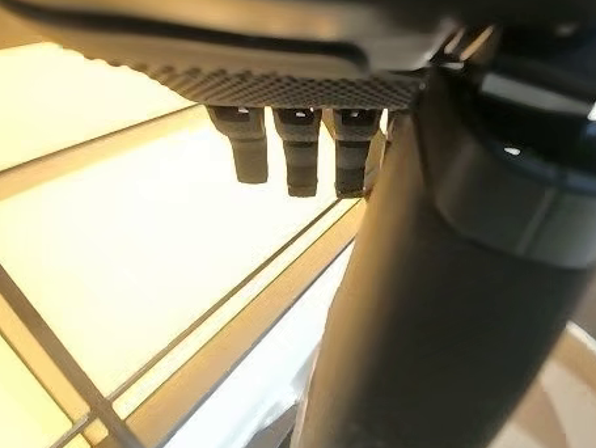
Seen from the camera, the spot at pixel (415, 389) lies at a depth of 7.2cm.
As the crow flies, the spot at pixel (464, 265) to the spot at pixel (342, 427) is 5.0cm.
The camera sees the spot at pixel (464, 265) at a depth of 5.6cm.
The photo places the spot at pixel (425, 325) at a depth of 6.5cm.
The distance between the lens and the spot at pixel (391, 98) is 7.3cm.
